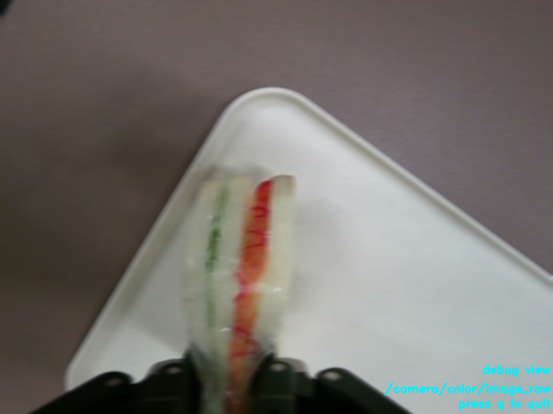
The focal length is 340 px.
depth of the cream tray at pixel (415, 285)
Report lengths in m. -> About 0.222 metres
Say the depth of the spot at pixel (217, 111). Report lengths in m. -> About 0.203 metres
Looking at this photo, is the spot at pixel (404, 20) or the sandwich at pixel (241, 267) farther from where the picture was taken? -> The spot at pixel (404, 20)
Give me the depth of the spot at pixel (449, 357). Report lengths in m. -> About 0.233 metres
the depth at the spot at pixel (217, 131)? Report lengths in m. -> About 0.202 metres
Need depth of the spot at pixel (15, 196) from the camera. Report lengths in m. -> About 0.214 metres
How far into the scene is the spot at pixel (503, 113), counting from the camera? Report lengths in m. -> About 0.202 metres
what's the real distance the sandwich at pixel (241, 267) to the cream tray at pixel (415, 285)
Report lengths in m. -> About 0.140 metres
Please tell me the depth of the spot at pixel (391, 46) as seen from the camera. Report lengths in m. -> About 0.195 metres
